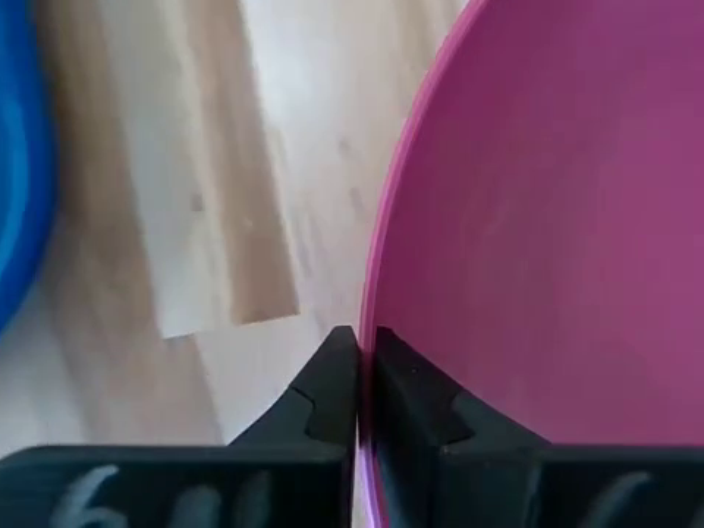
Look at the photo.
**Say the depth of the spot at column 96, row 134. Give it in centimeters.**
14.8

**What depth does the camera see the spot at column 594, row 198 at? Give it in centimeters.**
13.2

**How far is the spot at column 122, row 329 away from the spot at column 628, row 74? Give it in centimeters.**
16.3

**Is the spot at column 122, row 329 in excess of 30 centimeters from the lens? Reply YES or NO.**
NO.

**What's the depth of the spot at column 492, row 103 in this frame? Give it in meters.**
0.115

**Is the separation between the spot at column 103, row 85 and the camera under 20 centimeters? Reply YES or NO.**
YES.

